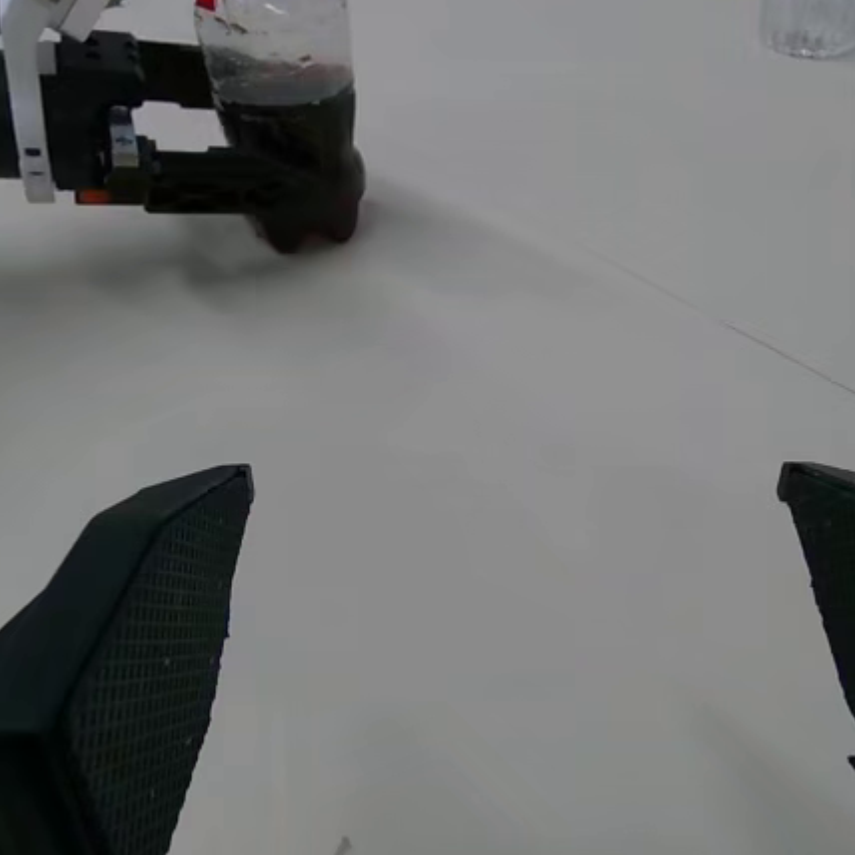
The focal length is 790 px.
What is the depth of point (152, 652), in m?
0.071
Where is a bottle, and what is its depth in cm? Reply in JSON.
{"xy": [272, 14], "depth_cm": 29.5}
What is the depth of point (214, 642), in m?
0.088
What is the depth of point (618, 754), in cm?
19.0
